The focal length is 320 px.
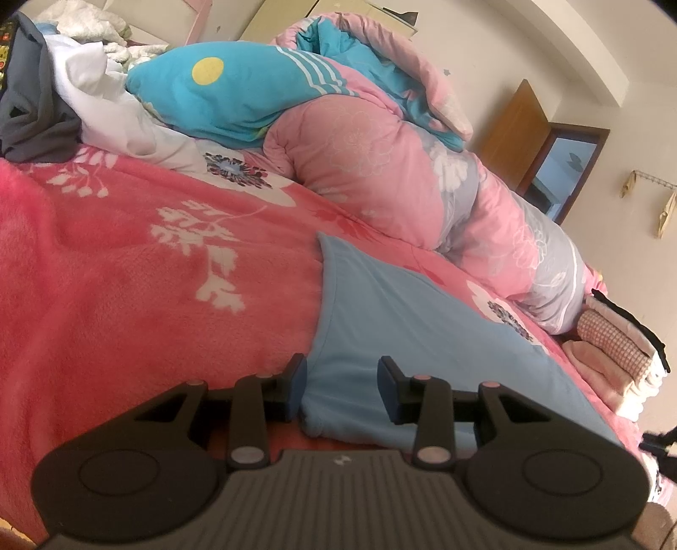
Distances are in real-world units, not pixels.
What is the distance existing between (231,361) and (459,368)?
19.9 cm

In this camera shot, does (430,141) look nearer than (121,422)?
No

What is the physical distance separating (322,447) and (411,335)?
0.518 ft

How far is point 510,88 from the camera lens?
2.15 m

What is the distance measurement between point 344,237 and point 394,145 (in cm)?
23.6

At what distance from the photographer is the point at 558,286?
0.68 m

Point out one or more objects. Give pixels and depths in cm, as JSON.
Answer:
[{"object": "blue garment", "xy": [423, 330], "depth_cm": 28.2}]

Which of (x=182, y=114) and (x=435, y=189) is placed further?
(x=435, y=189)

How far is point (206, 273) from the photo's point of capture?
0.17 m

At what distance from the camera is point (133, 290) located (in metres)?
0.12

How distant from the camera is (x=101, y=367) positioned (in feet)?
0.28

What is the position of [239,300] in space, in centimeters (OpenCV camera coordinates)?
(-5.5, 0.6, 16.8)

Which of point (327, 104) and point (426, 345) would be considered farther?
point (327, 104)

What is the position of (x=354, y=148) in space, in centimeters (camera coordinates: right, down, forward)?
(2.4, -24.0, 50.1)

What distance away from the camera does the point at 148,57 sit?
492mm

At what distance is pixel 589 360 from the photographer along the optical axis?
639 millimetres

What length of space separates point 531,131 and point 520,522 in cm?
311.0

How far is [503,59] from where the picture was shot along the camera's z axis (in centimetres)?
199.6
